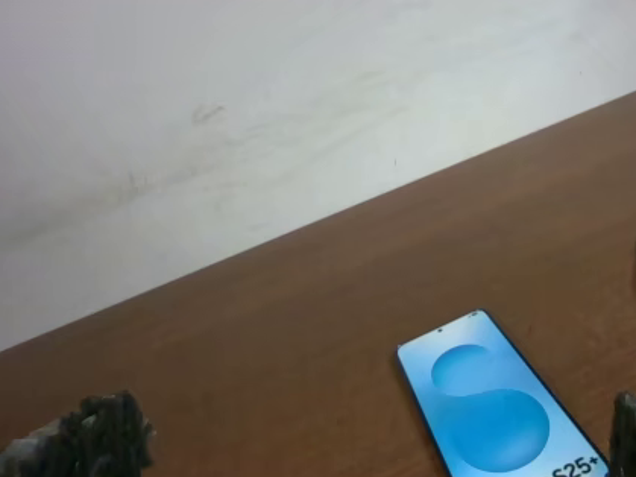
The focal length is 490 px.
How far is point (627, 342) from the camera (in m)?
0.312
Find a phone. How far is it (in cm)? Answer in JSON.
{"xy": [525, 462], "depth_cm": 25.7}
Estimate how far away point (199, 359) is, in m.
0.454
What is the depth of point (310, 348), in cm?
41.5
